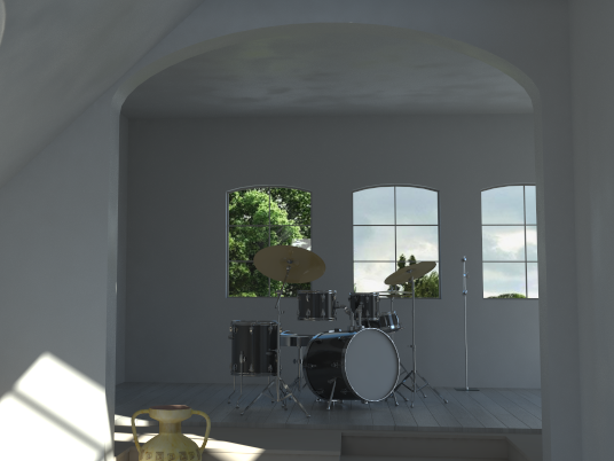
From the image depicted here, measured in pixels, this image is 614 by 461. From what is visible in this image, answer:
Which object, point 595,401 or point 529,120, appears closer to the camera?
point 595,401

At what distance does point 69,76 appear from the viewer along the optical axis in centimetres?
549

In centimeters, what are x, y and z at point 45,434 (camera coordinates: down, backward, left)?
(122, -604, 157)

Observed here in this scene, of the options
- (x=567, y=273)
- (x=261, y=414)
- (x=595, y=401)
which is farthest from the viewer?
(x=261, y=414)

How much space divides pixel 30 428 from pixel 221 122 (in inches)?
231

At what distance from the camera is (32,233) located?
6.11 meters

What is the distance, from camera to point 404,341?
1112 cm

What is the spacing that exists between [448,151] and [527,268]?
1.51 meters

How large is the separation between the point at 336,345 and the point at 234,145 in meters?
3.34

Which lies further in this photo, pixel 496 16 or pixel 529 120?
pixel 529 120

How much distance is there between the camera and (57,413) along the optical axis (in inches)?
238

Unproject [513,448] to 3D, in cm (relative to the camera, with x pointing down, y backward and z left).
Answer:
(151, -724, -142)

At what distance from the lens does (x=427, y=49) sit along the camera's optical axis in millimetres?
8254

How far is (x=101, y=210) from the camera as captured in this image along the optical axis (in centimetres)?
611

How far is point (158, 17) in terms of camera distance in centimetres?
580

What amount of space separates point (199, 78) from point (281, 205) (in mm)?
2498

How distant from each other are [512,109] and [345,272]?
2.49 metres

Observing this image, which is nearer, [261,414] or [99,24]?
[99,24]

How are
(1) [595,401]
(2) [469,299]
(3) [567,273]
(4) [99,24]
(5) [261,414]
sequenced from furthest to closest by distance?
(2) [469,299], (5) [261,414], (3) [567,273], (1) [595,401], (4) [99,24]

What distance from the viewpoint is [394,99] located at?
10331 mm

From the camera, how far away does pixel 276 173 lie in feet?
37.0

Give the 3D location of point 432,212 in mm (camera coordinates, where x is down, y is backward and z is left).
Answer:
(-199, -11291, -1367)

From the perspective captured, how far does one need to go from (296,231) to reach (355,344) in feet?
9.17
